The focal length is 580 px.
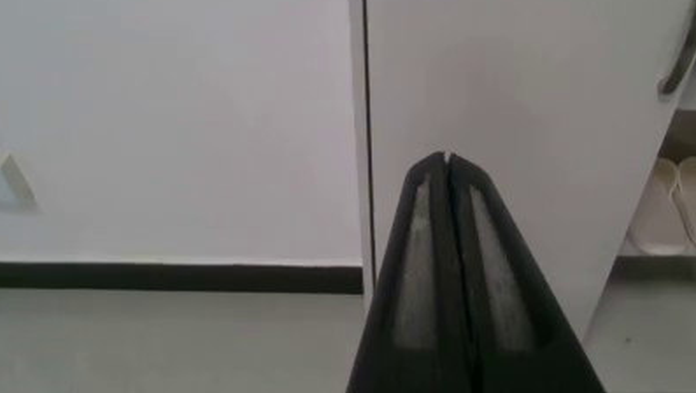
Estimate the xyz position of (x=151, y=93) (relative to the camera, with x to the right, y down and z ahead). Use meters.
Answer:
(-0.287, -0.151, 0.874)

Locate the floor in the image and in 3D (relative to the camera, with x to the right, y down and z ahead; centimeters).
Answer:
(104, 385), at (-43.2, 33.7, 106.0)

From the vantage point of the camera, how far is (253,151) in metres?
0.934

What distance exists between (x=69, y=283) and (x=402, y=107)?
3.122 ft

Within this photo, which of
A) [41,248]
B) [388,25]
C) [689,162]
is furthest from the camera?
[41,248]

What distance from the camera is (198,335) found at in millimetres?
1112

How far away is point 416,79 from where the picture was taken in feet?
1.532

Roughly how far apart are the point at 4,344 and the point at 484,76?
1073 millimetres

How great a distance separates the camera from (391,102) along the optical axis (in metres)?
0.482

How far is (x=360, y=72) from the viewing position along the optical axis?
44.9 cm

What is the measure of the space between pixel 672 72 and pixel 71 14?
73.7 cm

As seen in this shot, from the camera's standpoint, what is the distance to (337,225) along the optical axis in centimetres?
103.9

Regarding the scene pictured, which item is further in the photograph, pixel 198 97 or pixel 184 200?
pixel 184 200

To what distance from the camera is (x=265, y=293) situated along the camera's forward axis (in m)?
1.164

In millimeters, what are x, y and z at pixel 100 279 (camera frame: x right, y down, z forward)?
(-482, 164, 1170)

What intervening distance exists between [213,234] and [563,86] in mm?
759

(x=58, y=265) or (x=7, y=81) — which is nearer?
(x=7, y=81)

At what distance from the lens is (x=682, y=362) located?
2.808 ft
